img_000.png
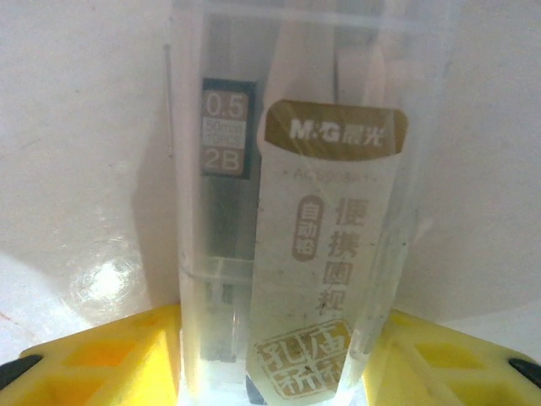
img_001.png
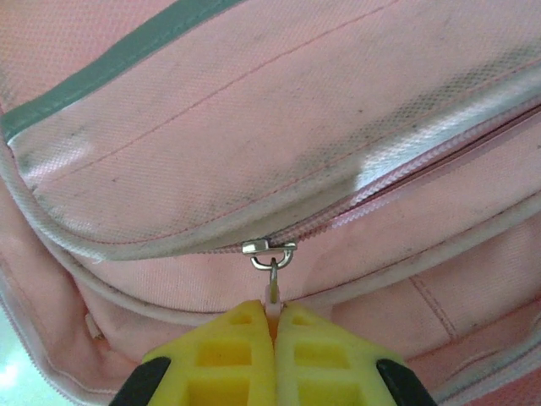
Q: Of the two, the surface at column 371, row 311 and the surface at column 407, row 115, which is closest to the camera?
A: The surface at column 407, row 115.
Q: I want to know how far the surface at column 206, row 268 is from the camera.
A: 123 millimeters.
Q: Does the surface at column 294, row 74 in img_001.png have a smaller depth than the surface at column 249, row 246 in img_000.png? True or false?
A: False.
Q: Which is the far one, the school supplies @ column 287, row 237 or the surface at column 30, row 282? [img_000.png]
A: The surface at column 30, row 282.
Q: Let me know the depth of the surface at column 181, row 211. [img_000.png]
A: 76 millimeters.
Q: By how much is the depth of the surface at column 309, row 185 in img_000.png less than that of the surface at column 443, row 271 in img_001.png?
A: 63 millimeters.
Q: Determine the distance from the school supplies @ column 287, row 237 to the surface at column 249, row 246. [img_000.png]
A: 9 millimeters.
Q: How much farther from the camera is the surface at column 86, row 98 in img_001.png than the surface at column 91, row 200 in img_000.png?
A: 24 millimeters.
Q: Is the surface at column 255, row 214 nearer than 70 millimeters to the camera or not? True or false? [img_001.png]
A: False.
